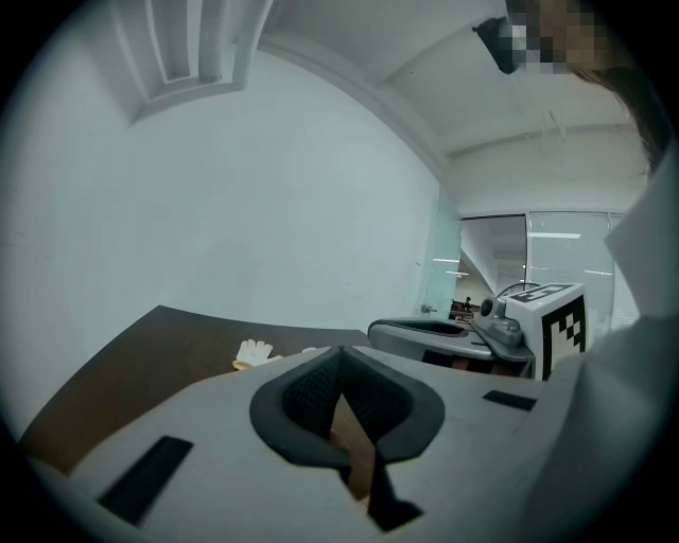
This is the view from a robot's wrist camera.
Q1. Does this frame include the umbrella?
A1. No

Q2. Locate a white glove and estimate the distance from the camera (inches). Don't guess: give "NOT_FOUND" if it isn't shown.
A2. (253,352), 19.8 inches

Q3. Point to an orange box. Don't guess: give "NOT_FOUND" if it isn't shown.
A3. NOT_FOUND

